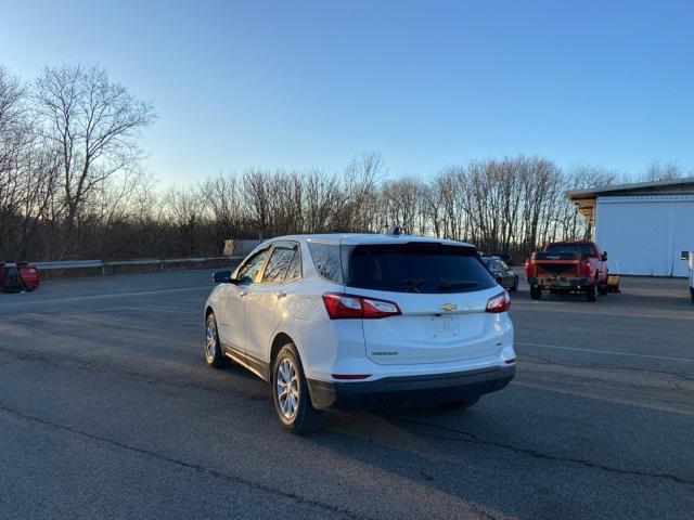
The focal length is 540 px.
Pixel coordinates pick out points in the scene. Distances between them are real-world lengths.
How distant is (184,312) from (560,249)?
12.8 m

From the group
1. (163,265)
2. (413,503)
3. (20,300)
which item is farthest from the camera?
(163,265)

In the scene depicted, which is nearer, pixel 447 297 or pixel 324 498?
pixel 324 498

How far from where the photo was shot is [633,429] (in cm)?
495

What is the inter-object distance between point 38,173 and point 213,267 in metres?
12.1

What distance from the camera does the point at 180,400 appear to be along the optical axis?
5.83 m

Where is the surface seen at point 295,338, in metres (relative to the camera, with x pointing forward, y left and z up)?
(4.69, 0.45, -0.69)

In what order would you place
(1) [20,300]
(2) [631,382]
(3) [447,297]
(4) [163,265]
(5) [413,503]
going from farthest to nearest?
(4) [163,265]
(1) [20,300]
(2) [631,382]
(3) [447,297]
(5) [413,503]

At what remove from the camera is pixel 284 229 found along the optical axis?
47.7 meters

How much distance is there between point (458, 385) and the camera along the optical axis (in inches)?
176

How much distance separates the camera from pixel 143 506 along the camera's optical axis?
3453mm

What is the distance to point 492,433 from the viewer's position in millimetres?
4816

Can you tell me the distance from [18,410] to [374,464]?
3.81m

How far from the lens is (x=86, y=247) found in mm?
33625

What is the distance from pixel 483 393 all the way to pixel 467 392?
264 millimetres

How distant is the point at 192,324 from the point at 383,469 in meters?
8.32

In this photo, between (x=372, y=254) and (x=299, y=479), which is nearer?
(x=299, y=479)

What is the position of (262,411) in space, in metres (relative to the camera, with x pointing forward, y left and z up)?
(5.45, 0.85, -1.54)

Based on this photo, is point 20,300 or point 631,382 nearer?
point 631,382

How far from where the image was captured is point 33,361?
781cm

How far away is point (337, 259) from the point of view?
458 cm

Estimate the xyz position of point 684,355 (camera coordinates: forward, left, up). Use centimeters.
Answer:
(843, -531, -151)

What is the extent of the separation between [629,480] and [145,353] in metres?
6.83
